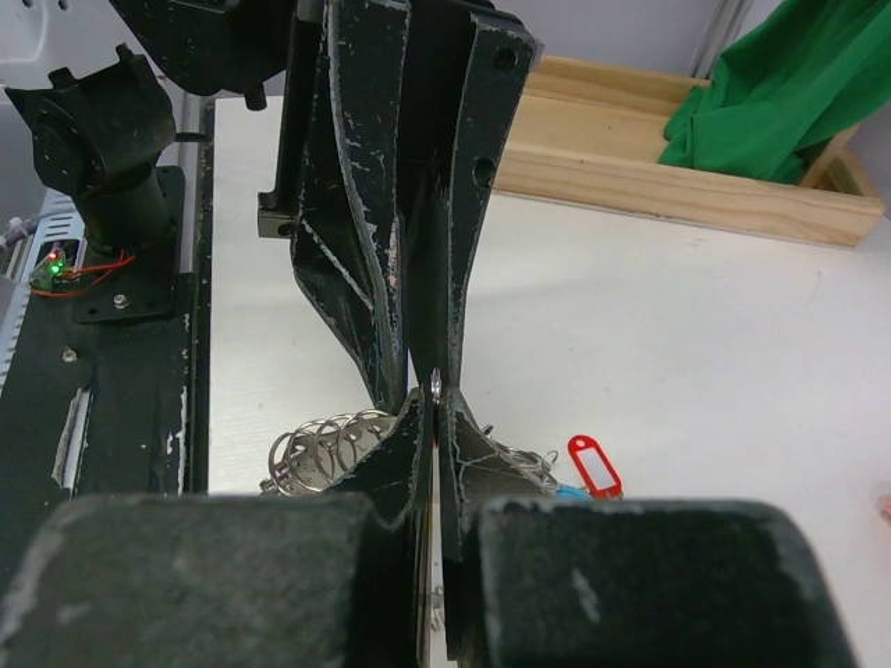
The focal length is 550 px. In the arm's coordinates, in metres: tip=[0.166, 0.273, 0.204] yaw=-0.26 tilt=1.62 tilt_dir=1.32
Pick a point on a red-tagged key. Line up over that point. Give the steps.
Red-tagged key: at (602, 479)
Where the gripper would land: (404, 604)
Gap right in the image ≈ 0.124 m
Gap up in the image ≈ 0.076 m
Image right, in the arm's axes = (cos(yaw), sin(yaw)) = (cos(-0.26), sin(-0.26)) = (0.966, -0.257)
Image up, in the arm's axes = (-sin(yaw), cos(yaw)) = (0.257, 0.966)
Move = gap right × image right + gap up × image up = 0.124 × (0.966, -0.257) + 0.076 × (0.257, 0.966) = (0.139, 0.042) m
Goal = tip + move = (0.166, 0.273) + (0.139, 0.042) = (0.305, 0.315) m
Distance to move = √(0.139² + 0.042²) = 0.145 m
Lined up already (within 0.02 m)? 0.145 ≥ 0.02, so no
